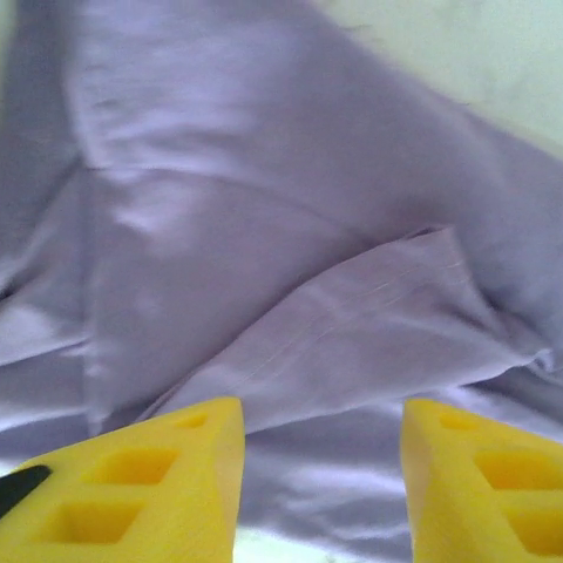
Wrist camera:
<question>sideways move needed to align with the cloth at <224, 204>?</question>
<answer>38 millimetres left</answer>
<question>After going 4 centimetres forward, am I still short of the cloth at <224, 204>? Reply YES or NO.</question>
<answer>YES</answer>
